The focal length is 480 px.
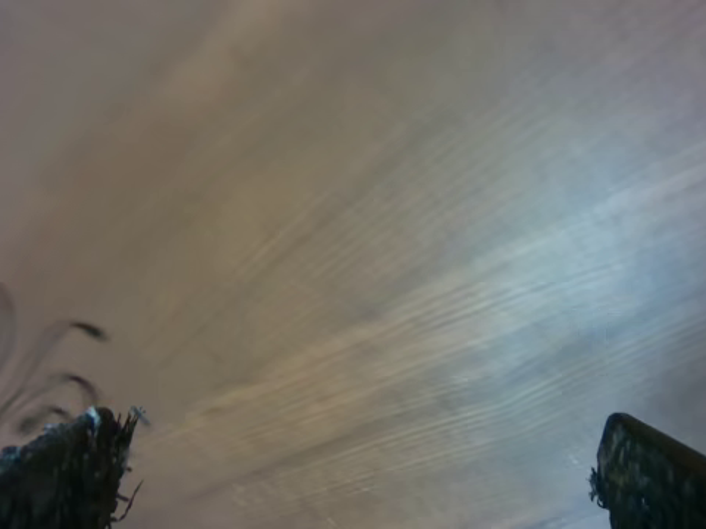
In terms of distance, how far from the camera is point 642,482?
78 mm

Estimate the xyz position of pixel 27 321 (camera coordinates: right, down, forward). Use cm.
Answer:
(-43.2, 7.5, 64.5)

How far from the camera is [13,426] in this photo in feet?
2.09

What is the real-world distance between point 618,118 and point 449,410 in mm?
228

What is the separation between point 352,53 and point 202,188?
0.20 metres

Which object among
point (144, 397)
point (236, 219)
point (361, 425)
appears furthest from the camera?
point (144, 397)

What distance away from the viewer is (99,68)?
20.87 inches

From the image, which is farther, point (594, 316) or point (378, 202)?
point (378, 202)

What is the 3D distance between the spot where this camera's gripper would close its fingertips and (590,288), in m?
0.26

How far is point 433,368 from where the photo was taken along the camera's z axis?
1.149 ft

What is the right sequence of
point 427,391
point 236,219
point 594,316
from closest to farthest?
1. point 594,316
2. point 427,391
3. point 236,219

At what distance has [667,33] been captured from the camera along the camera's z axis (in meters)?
0.29

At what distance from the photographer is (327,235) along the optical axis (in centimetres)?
40.9

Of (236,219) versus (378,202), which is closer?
(378,202)

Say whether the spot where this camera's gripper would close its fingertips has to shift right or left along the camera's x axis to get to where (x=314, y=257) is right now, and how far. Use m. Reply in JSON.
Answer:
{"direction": "left", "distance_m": 0.036}

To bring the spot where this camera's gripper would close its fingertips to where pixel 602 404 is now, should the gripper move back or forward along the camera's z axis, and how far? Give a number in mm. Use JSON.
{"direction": "forward", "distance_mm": 196}

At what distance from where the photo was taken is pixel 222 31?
19.68 inches

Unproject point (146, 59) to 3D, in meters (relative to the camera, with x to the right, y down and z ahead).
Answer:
(-0.231, -0.230, 0.539)

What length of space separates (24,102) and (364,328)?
467 mm

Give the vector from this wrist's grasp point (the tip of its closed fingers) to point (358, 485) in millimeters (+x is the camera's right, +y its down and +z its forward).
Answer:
(1, 139, 278)

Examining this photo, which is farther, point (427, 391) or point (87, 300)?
point (87, 300)

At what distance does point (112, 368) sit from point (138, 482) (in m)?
0.13

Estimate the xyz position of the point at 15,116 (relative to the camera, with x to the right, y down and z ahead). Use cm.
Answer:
(-38.3, -16.8, 55.1)

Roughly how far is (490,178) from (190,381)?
0.34 meters

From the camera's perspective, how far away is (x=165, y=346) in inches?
19.69

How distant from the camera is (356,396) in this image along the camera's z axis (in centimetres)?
38.1

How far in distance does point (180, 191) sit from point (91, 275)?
171 mm
